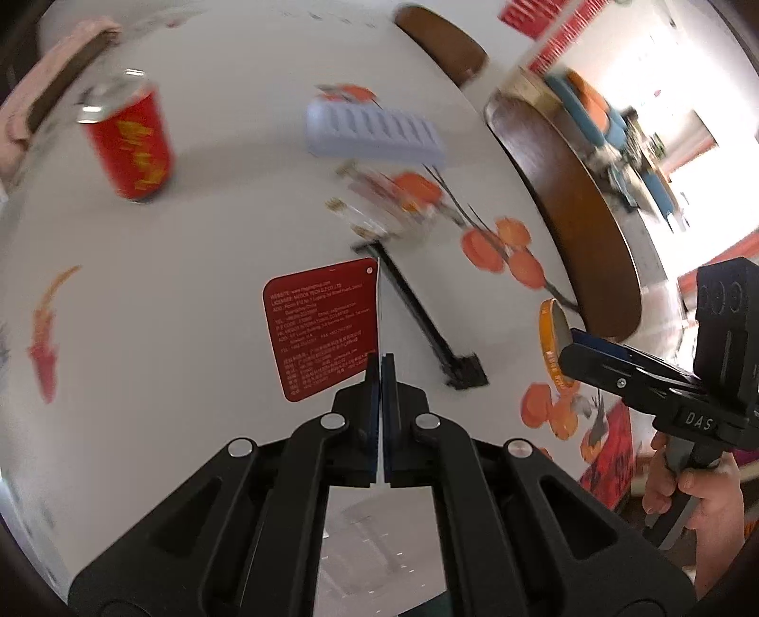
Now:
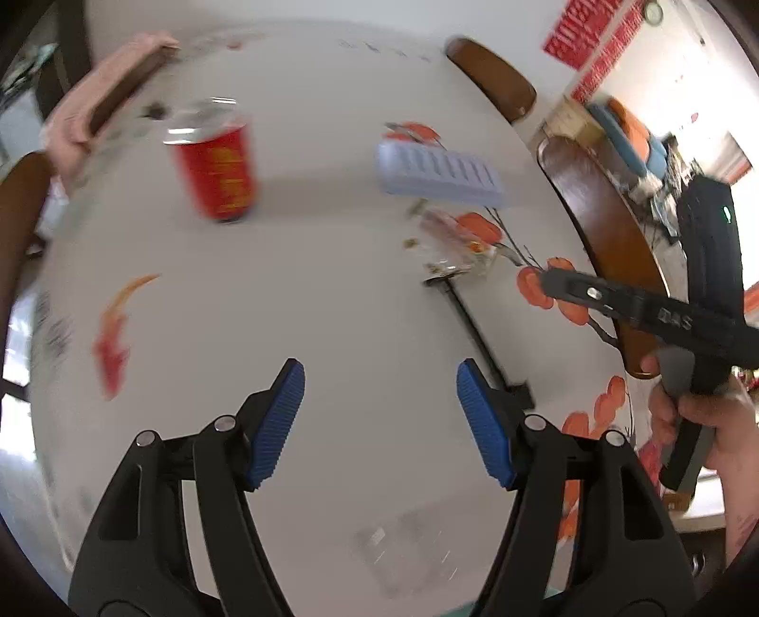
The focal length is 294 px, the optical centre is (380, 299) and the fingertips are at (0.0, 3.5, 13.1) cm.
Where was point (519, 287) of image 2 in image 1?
[464, 250]
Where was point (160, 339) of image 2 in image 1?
[84, 333]
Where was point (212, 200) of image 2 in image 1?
[128, 179]
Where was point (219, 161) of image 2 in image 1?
[129, 135]
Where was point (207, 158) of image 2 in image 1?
[118, 134]
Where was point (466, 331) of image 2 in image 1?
[404, 300]
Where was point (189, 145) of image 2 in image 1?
[101, 123]
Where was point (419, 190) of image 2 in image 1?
[350, 151]
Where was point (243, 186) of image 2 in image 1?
[159, 159]
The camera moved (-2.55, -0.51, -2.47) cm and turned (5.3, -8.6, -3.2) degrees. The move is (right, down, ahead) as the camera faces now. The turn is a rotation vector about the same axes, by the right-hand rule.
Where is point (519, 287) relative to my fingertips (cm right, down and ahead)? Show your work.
In image 1: (464, 250)
Lens distortion: small
With the camera's turn undone = (464, 250) rotated by (-5.3, 8.6, 3.2) degrees = (515, 282)
Disparity in y = 282 - 287 = -5 px, too small to triangulate
Depth by eye ≈ 30.9 cm
Right of the camera ≈ 15.9 cm
Down from the camera ≈ -1.3 cm
Offset = (right, down, depth) - fingertips = (15.9, -1.3, 30.9) - (0.0, 3.5, 13.1) = (15.9, -4.8, 17.8) cm
Would the fingertips close on that exact spot? no
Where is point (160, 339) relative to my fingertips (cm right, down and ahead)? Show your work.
In image 1: (84, 333)
Lens distortion: too large to triangulate
Depth by eye ≈ 19.2 cm
Right of the camera ≈ -18.4 cm
Down from the camera ≈ 3.4 cm
Offset = (right, down, depth) - fingertips = (-18.4, 3.4, 19.2) - (0.0, 3.5, 13.1) = (-18.4, -0.1, 6.1) cm
Would the fingertips close on that exact spot? no
